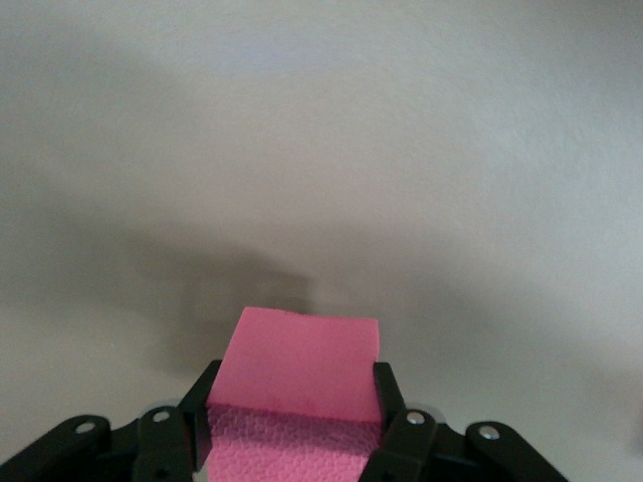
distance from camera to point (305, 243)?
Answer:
210 mm
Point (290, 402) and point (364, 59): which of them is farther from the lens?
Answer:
Point (364, 59)
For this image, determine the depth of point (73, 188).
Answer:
187 mm
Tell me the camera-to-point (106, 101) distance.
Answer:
175 mm
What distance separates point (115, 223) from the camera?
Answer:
195 mm
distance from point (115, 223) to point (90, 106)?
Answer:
56 mm
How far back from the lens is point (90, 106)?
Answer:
175 mm
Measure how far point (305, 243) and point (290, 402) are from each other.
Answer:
100 mm
